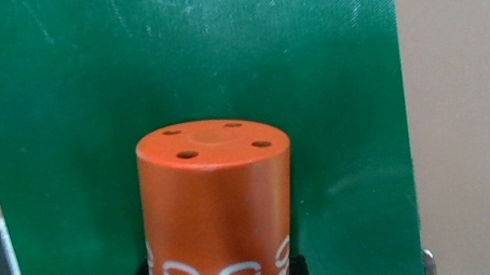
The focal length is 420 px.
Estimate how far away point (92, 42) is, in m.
0.14
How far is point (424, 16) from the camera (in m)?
0.23
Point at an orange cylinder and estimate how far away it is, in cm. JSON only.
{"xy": [215, 177], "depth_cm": 11.0}
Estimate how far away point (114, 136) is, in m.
0.14
